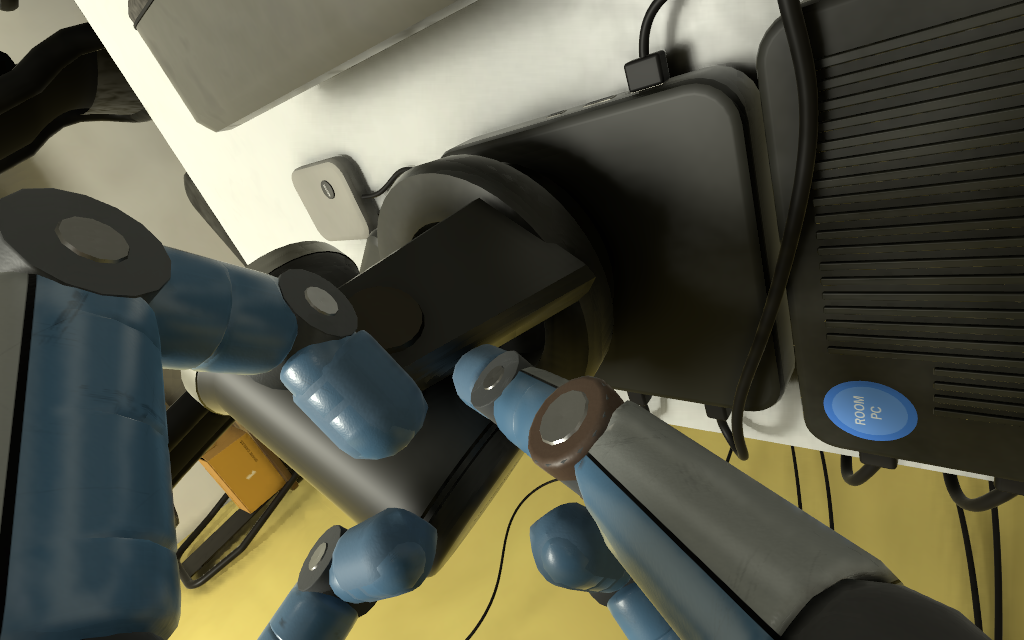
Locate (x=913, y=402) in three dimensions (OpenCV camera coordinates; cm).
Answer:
(15.2, 3.1, 18.7)

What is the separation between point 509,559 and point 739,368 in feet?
3.115

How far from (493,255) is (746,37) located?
130 mm

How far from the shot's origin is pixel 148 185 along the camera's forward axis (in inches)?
59.77

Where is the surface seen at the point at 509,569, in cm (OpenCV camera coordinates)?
(-0.5, 51.9, 102.8)

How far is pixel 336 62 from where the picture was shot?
7.98 inches

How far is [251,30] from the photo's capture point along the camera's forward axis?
0.216 metres

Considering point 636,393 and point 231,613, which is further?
point 231,613

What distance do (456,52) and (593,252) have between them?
149mm

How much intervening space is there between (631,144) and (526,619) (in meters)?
0.949

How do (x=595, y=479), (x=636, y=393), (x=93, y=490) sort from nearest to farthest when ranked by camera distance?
1. (x=93, y=490)
2. (x=595, y=479)
3. (x=636, y=393)

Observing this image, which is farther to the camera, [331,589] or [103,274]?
[331,589]

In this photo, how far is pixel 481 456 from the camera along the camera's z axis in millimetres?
170

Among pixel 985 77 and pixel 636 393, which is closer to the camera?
pixel 985 77

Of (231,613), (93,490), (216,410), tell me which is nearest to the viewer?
(93,490)

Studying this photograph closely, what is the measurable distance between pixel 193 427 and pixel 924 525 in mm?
1176

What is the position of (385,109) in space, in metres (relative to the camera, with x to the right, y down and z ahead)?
(-0.087, -0.144, 0.338)

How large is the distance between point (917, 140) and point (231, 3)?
26.3 cm

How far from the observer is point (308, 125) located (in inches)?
15.93

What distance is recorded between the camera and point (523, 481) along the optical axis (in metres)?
1.239

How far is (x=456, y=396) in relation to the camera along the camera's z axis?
181 mm

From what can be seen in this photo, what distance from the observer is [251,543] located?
1.443 metres

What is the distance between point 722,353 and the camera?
0.799ft
